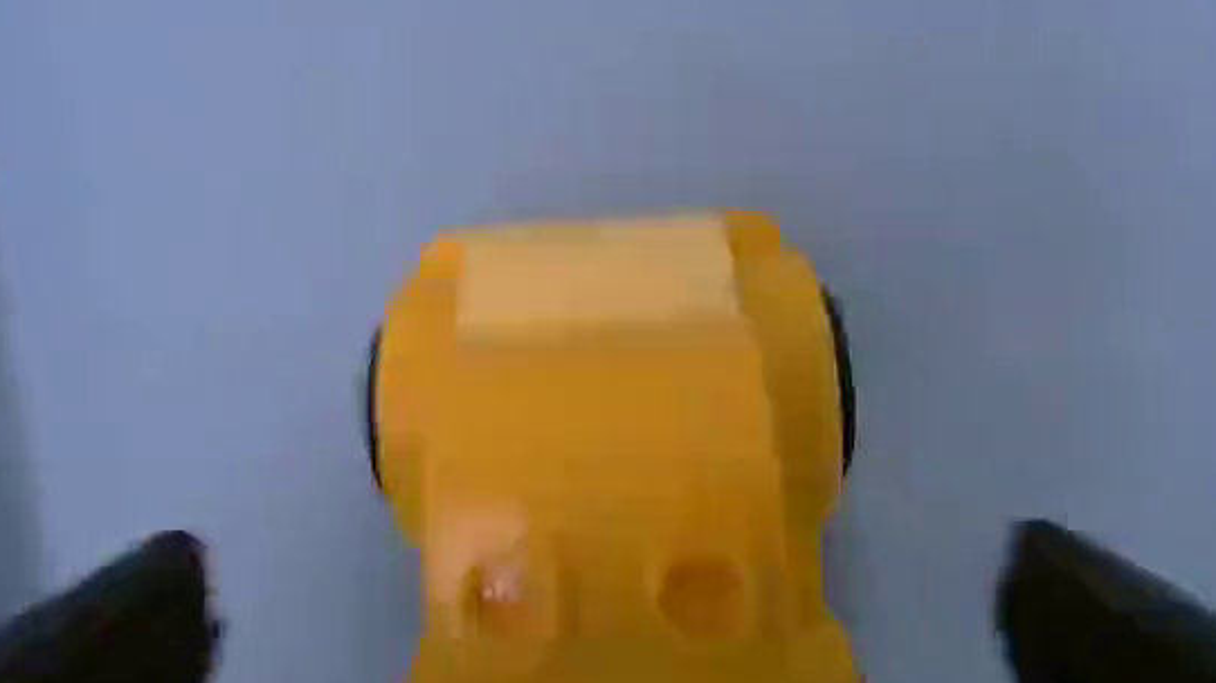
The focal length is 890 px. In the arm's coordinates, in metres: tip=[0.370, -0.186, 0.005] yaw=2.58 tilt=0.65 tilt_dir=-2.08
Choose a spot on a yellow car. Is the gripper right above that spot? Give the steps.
Yellow car: at (608, 425)
Where the gripper would land: (609, 576)
Error right in the picture ≈ 0.001 m
Error up in the picture ≈ 0.016 m
Picture right, in the arm's axes = (cos(yaw), sin(yaw)) = (cos(2.58), sin(2.58)) = (-0.846, 0.533)
Picture up, in the arm's axes = (-sin(yaw), cos(yaw)) = (-0.533, -0.846)
Move = error right * picture right + error up * picture up = 0.001 * (-0.846, 0.533) + 0.016 * (-0.533, -0.846) = (-0.009, -0.013) m
Goal = tip + move = (0.370, -0.186) + (-0.009, -0.013) = (0.361, -0.199) m
Length of the move = sqrt((-0.009)^2 + (-0.013)^2) = 0.016 m
Lined up (within 0.02 m)? 0.016 < 0.02, so yes
